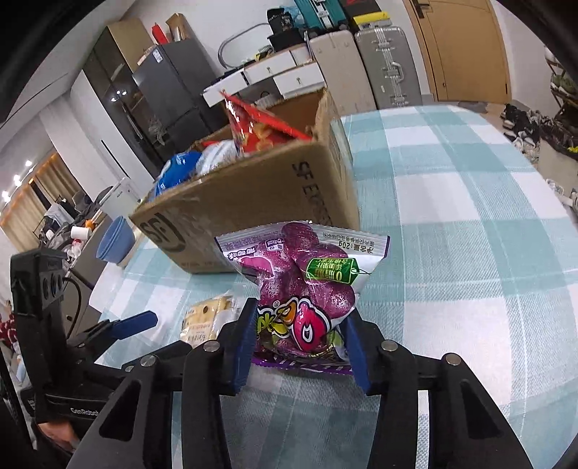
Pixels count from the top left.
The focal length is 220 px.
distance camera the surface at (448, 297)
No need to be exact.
0.14 meters or so.
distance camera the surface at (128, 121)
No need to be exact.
2.08 meters or so.
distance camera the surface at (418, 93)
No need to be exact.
1.29 meters or so.
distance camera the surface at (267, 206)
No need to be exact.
0.16 meters or so.
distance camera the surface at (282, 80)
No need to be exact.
1.52 meters or so.
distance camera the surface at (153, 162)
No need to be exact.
2.72 meters or so.
